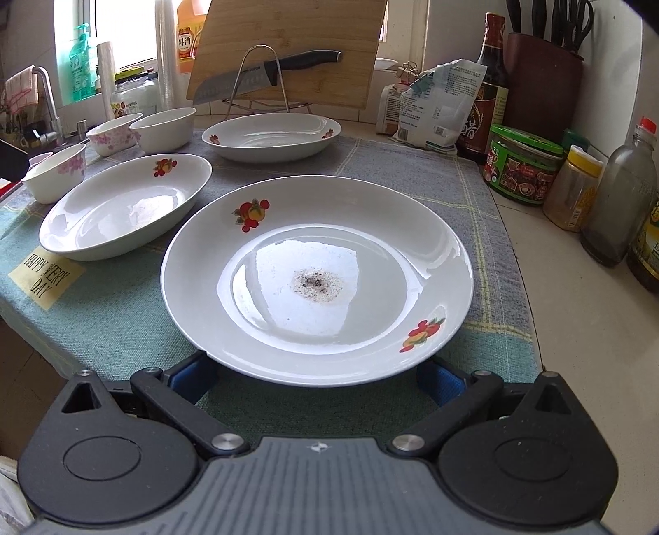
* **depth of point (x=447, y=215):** 10.5 inches.
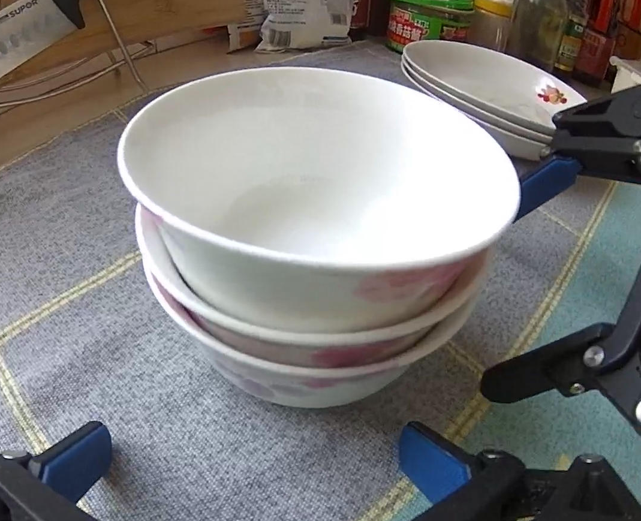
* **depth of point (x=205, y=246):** 3.4 inches.
